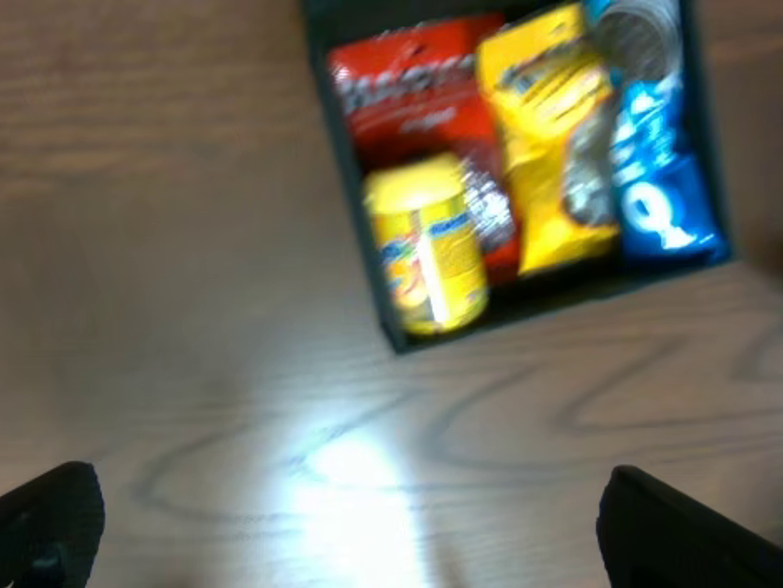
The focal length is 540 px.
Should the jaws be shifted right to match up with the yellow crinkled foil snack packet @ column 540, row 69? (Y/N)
Y

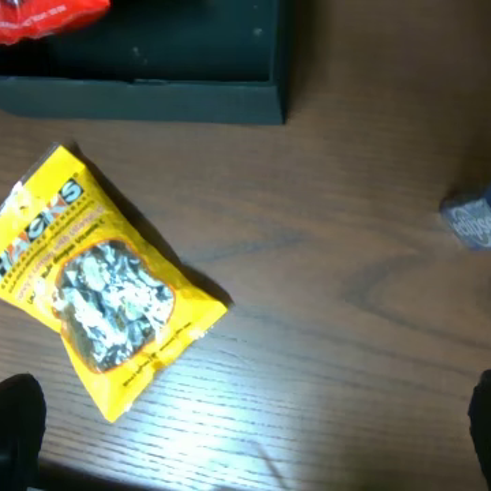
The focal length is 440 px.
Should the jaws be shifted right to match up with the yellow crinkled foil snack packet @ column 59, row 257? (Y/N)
N

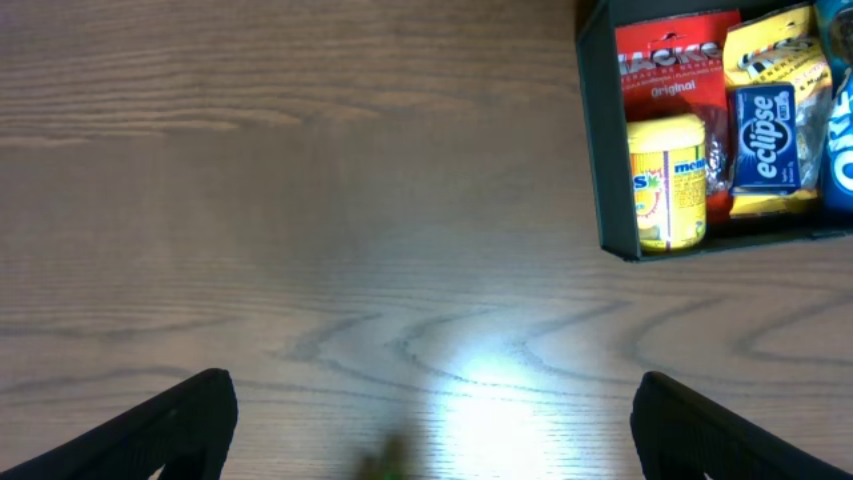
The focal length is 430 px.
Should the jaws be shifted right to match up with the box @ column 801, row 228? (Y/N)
Y

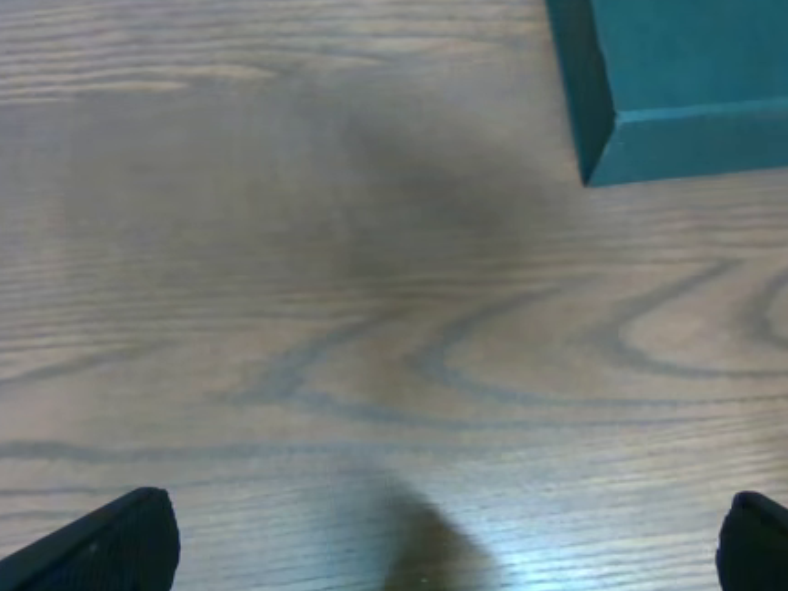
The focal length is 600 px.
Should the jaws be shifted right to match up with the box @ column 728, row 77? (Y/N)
Y

